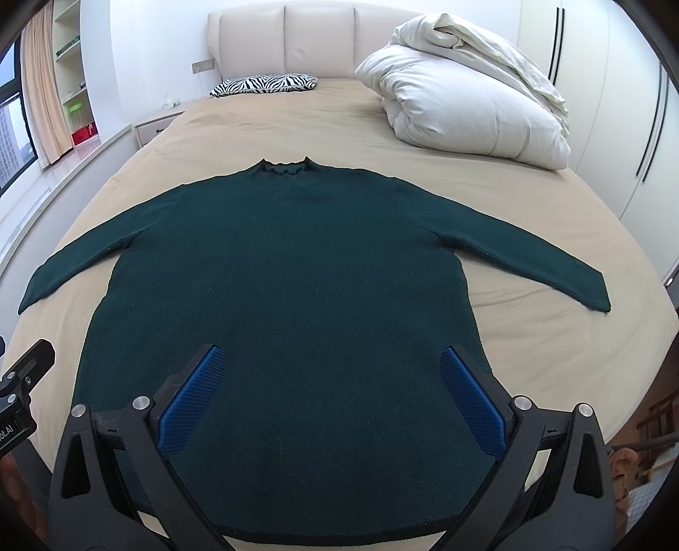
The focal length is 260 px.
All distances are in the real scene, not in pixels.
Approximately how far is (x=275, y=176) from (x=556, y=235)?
61.6cm

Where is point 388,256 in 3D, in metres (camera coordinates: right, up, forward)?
(0.073, 0.024, 0.347)

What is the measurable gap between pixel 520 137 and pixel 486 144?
11.8 centimetres

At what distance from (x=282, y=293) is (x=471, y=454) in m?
0.264

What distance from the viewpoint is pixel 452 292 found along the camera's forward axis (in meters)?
0.313

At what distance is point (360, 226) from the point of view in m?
0.382

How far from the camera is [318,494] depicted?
15.4cm

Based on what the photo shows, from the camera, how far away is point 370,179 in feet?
1.538

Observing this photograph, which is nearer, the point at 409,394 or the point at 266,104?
the point at 409,394

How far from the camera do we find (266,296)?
0.962 ft

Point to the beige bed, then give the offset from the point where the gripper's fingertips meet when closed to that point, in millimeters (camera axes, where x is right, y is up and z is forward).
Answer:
(530, 203), offset (476, 208, 362)

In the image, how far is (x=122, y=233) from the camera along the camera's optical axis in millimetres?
354

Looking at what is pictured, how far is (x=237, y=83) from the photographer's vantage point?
44.77 inches

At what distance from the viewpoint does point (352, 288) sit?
0.310 metres

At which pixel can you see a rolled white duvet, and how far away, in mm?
[467, 106], 481 mm

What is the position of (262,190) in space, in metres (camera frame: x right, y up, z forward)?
(-0.126, 0.147, 0.437)

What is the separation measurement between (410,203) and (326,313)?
27.1cm

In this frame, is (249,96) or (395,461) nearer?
(395,461)

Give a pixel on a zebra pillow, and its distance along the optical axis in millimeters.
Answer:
(263, 84), 1133 millimeters
